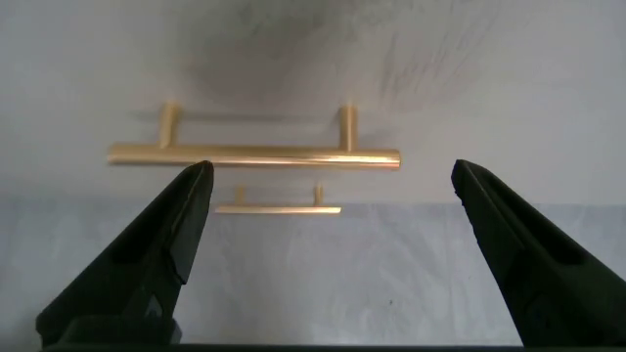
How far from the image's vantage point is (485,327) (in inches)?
23.48

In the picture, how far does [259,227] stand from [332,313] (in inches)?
8.00

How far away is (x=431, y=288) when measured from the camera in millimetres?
584

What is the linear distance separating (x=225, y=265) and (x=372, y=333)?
0.963 feet

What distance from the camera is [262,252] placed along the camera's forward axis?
22.44 inches

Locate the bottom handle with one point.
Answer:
[277,207]

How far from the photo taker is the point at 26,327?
527 millimetres

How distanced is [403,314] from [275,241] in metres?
0.270

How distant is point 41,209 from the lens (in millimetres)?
564

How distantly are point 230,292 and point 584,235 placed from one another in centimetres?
66.6

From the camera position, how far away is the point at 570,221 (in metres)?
0.597

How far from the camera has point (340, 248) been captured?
0.576 m

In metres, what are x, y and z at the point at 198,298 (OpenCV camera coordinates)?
(-0.198, 0.214, 0.556)

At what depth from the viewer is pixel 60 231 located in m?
0.558

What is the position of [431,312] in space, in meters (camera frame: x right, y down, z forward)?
(0.222, 0.251, 0.585)
